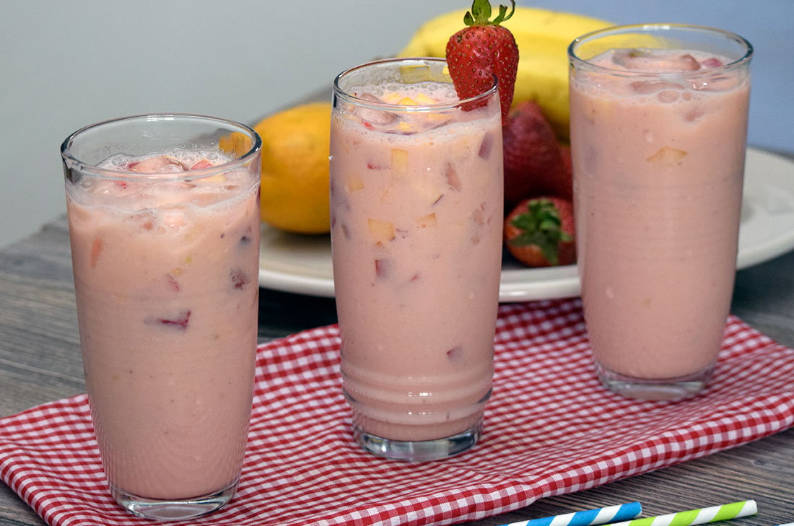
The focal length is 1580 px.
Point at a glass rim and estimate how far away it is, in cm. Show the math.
Position in the image: (159, 176)
Endpoints: (60, 154), (260, 144)
Size in the image = sqrt((260 - 60)**2 + (154 - 144)**2) = 200 px
Actual size ~ 6.9 cm
Distance from the camera = focal length * actual size / size in the image = 1580 * 6.9 / 200 = 54.5 cm
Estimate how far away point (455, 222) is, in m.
0.588
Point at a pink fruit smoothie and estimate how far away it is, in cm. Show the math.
Position in the image: (417, 260)
Endpoints: (413, 86), (417, 438)
Size in the image = sqrt((417 - 413)**2 + (438 - 86)**2) = 352 px
Actual size ~ 13.3 cm
Distance from the camera = focal length * actual size / size in the image = 1580 * 13.3 / 352 = 59.7 cm
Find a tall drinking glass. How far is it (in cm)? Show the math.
Position in the image: (166, 301)
Endpoints: (159, 117), (175, 517)
Size in the image = sqrt((175 - 159)**2 + (517 - 117)**2) = 400 px
Actual size ~ 14.2 cm
Distance from the camera = focal length * actual size / size in the image = 1580 * 14.2 / 400 = 56.1 cm
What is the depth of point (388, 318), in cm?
60.4
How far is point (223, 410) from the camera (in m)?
0.575
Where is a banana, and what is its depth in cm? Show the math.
Position in the image: (533, 53)
Endpoints: (419, 29), (566, 63)
Size in the image = sqrt((566 - 419)**2 + (63 - 29)**2) = 151 px
Actual size ~ 8.7 cm
Distance from the camera = focal length * actual size / size in the image = 1580 * 8.7 / 151 = 91.0 cm
